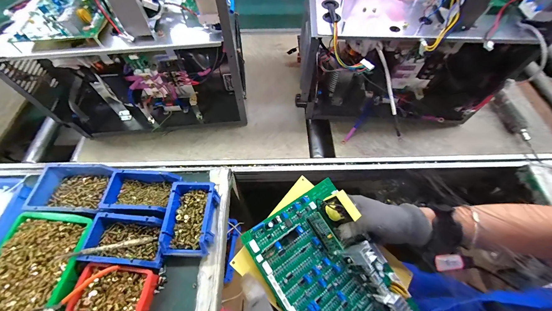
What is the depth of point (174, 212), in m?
0.526
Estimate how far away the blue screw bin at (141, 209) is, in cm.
60.0
